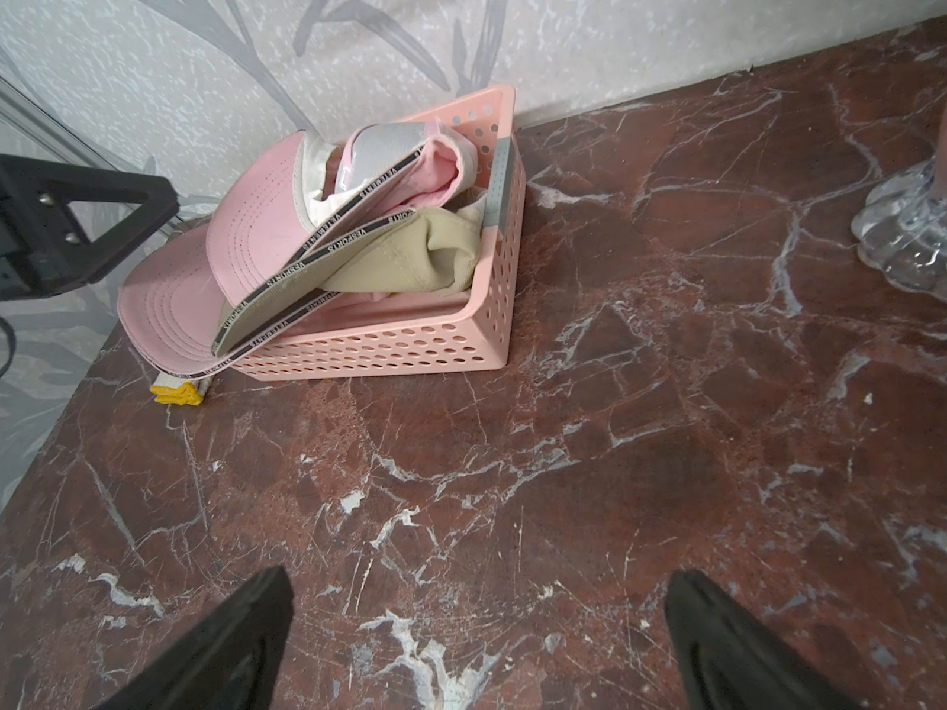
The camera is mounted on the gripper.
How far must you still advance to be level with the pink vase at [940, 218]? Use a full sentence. Moving straight along its axis, the tool tip reaches the level of the pink vase at [940, 218] after 0.154 m.
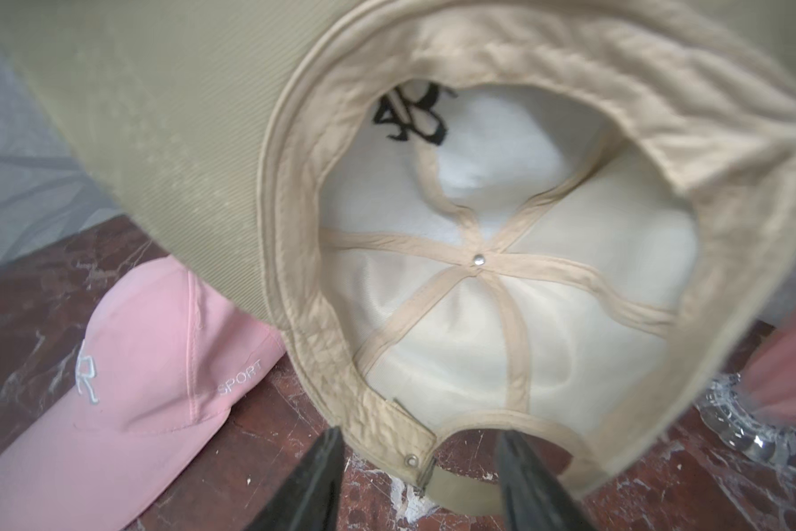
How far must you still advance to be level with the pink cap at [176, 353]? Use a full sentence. Moving straight along its axis, the tool tip reaches the level of the pink cap at [176, 353] after 0.142 m.
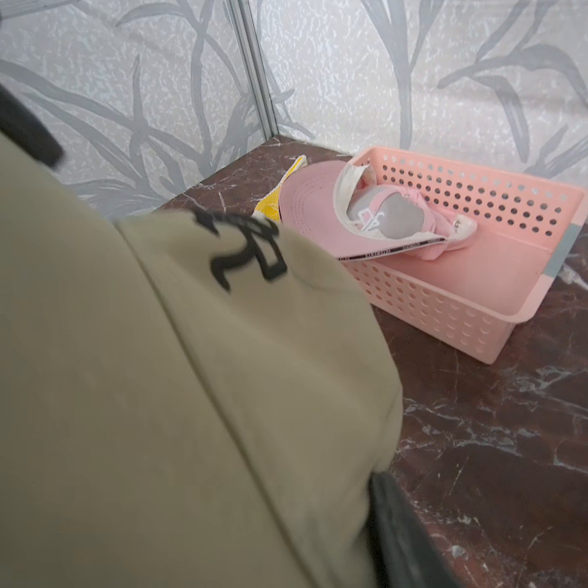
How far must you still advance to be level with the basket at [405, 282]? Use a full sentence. Moving straight along its axis, the tool tip reaches the level of the basket at [405, 282] after 0.249 m.
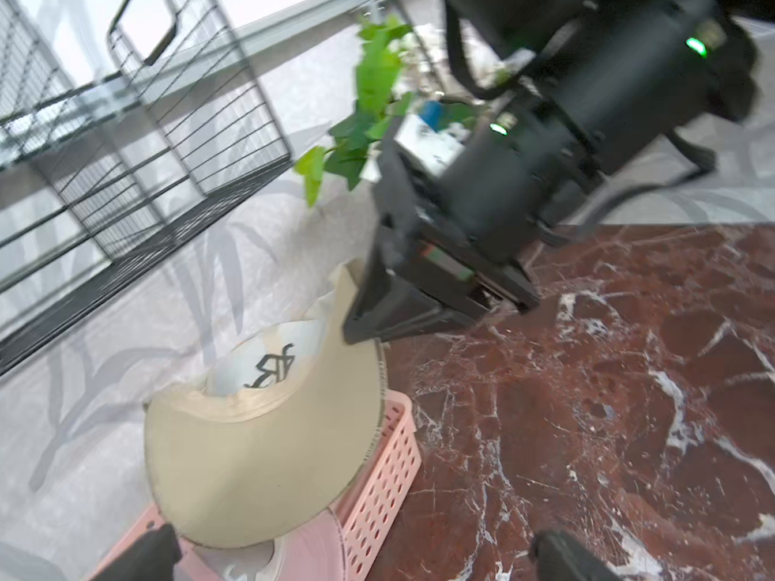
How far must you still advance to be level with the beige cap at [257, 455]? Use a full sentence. Moving straight along its axis, the tool tip reaches the level of the beige cap at [257, 455] after 0.138 m.
